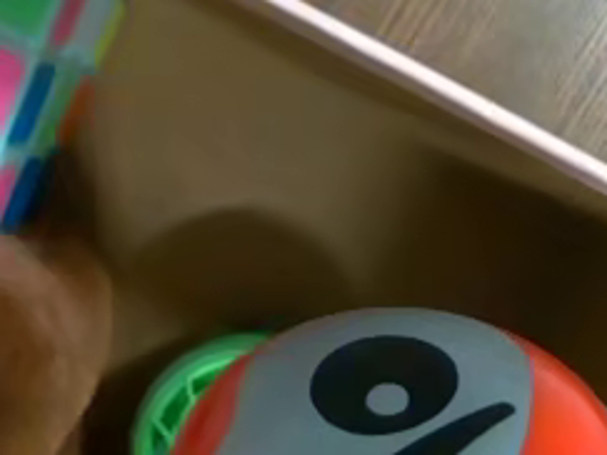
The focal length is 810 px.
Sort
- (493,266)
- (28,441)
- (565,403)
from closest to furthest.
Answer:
1. (565,403)
2. (28,441)
3. (493,266)

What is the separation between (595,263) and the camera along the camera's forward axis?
0.638ft

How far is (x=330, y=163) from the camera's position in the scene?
0.197 m

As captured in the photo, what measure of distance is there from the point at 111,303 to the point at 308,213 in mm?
50

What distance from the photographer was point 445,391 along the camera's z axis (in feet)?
0.247

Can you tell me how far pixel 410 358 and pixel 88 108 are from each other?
0.125m

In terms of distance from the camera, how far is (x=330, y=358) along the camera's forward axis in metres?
0.082

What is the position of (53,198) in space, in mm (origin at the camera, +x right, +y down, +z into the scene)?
(-53, -6, 186)

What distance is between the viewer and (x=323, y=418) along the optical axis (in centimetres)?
7.4

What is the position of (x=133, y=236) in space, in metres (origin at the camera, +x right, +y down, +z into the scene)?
(-0.038, 0.002, 0.194)

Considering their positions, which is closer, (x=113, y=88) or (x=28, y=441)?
(x=28, y=441)

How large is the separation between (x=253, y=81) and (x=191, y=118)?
1.7 cm

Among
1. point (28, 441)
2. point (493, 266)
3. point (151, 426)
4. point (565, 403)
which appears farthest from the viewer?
point (493, 266)

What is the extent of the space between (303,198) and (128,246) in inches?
1.64

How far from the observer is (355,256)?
0.660 ft

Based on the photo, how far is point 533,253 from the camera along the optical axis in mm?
202

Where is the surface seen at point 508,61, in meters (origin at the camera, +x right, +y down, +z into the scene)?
(0.053, -0.043, 0.206)

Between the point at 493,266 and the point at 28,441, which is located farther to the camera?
the point at 493,266

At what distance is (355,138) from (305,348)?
117mm

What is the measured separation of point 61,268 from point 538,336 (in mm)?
116

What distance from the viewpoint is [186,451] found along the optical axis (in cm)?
8.0

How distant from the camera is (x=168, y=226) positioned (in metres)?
0.195

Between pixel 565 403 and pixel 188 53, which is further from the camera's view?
pixel 188 53
